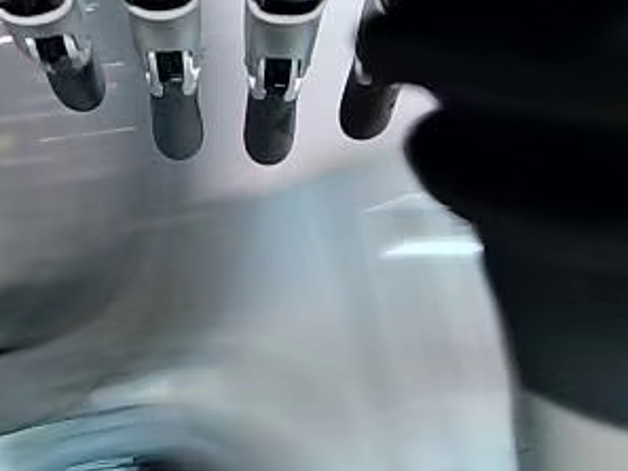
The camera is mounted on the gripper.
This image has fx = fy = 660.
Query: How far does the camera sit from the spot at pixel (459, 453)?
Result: 382mm
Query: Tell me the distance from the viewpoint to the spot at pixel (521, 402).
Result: 114mm
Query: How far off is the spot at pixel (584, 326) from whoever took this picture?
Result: 85mm
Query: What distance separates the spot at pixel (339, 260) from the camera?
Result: 413mm
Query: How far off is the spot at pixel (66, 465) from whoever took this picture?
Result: 478mm
